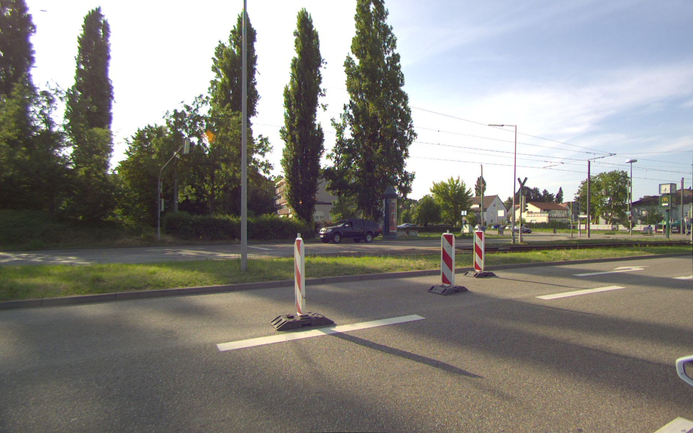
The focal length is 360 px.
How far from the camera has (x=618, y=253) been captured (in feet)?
47.7

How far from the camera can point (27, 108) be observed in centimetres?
2223

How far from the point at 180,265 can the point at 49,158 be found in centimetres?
1959

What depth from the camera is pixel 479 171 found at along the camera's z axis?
59.8 meters

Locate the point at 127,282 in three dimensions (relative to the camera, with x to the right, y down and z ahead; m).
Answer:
(-4.25, 1.17, 6.81)

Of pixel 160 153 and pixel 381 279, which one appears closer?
pixel 381 279

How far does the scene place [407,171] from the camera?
44.6m

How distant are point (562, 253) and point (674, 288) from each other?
5570 millimetres

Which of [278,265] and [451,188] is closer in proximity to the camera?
[278,265]

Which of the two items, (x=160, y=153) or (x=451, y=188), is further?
(x=451, y=188)

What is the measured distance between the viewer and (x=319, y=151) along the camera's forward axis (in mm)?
44508

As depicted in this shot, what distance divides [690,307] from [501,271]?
399 cm

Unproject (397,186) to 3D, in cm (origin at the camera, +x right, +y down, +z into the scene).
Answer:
(605, -395, 4401)

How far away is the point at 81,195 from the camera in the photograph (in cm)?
2299

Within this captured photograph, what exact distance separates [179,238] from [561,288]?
2352 cm

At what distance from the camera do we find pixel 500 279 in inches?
338

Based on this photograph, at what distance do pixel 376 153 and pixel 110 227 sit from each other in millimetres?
26690

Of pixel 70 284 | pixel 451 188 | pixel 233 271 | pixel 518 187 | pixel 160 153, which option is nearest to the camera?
pixel 70 284

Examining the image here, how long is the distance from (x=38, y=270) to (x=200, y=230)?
1873 centimetres

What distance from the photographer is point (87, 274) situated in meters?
7.26

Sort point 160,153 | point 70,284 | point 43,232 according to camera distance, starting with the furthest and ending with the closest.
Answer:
point 160,153, point 43,232, point 70,284

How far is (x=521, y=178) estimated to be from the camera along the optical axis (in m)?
26.1

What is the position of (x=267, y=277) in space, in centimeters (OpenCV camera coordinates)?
(-177, 122, 773)
